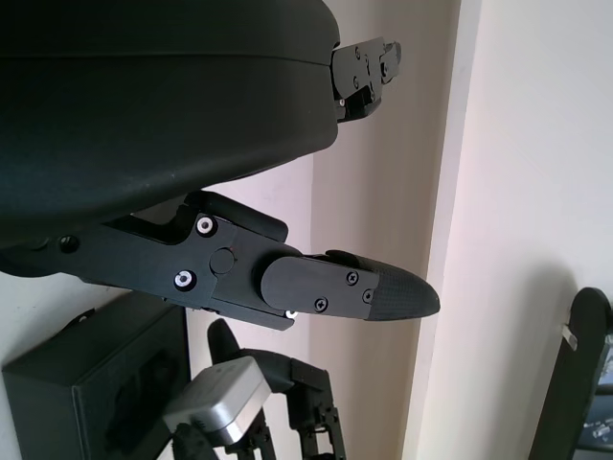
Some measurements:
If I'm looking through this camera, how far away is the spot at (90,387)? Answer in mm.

109 mm from the camera.

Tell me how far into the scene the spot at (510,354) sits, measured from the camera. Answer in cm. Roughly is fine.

It's 46 cm away.

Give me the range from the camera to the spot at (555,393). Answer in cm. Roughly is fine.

Around 44 cm.

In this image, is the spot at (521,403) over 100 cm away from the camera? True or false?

False.

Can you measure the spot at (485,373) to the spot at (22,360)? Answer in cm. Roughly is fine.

Approximately 49 cm.

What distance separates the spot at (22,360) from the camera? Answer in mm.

That's 114 mm.

